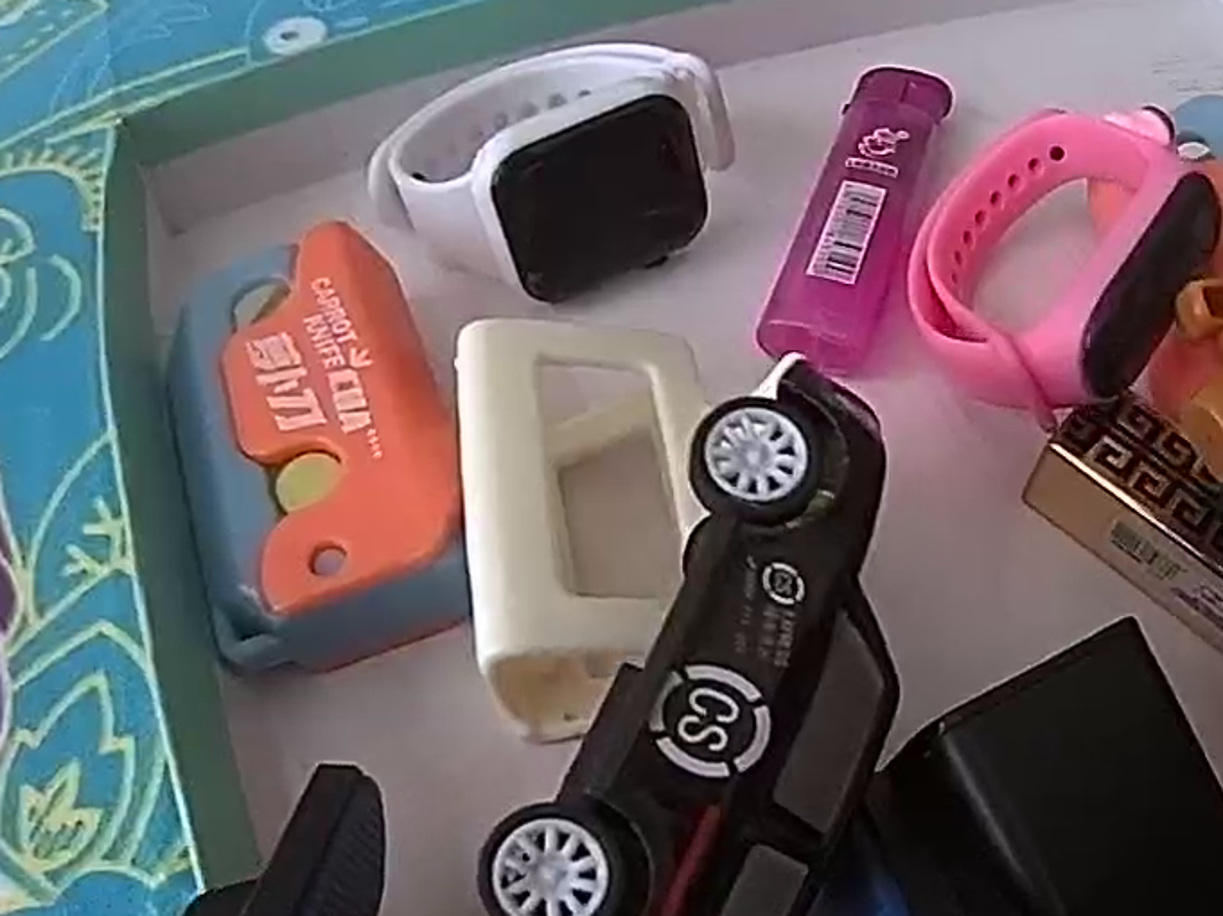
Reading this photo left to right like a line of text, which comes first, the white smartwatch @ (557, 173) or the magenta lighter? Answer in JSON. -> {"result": "the white smartwatch"}
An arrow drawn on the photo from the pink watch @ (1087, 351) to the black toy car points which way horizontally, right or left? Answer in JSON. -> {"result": "left"}
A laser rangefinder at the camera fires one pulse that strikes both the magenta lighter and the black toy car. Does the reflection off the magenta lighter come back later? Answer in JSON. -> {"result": "yes"}
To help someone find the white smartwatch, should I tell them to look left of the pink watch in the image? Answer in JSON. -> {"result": "yes"}
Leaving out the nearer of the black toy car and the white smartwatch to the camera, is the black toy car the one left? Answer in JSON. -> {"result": "no"}
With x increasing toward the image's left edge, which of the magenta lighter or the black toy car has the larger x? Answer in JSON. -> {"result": "the black toy car"}
